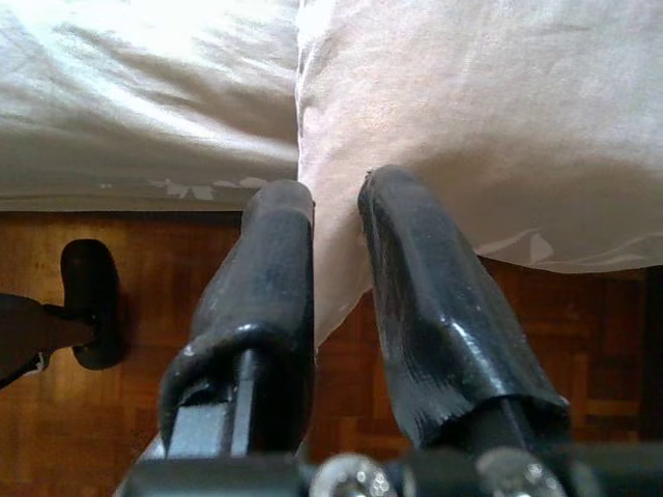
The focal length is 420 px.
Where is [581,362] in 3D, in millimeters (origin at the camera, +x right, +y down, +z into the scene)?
(473, 219, 759)

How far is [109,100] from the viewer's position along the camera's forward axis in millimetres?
237

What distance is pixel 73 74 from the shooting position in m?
0.232

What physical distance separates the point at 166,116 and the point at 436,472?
24.1 centimetres

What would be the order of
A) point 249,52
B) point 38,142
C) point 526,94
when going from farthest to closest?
1. point 38,142
2. point 249,52
3. point 526,94

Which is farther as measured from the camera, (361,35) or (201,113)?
(201,113)

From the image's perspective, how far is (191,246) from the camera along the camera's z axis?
2.258 feet

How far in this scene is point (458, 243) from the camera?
6.7 cm

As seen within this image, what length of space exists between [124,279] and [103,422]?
24.6 cm

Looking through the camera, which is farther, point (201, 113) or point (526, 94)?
point (201, 113)

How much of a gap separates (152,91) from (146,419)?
629 mm

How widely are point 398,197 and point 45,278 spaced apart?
2.552 ft

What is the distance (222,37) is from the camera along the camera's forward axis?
21.9 centimetres

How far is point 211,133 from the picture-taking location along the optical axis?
0.246 metres

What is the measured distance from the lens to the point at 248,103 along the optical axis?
9.12 inches

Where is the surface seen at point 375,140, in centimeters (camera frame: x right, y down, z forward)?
(1.6, -3.6, 14.1)

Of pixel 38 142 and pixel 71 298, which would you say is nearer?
pixel 38 142

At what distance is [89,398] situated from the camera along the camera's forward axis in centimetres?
69.1

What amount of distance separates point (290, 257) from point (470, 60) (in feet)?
0.338

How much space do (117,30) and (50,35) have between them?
0.038m

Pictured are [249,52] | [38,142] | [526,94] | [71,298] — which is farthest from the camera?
[71,298]

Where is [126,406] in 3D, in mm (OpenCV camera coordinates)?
(-340, 271, 690)

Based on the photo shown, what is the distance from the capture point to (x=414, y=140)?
13.5 centimetres
